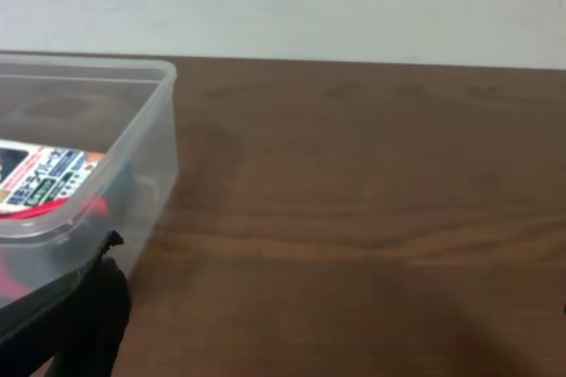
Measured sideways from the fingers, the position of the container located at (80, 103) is 21 centimeters to the left.
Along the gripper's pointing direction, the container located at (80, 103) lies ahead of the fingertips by 27 centimeters.
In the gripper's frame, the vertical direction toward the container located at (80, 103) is down.
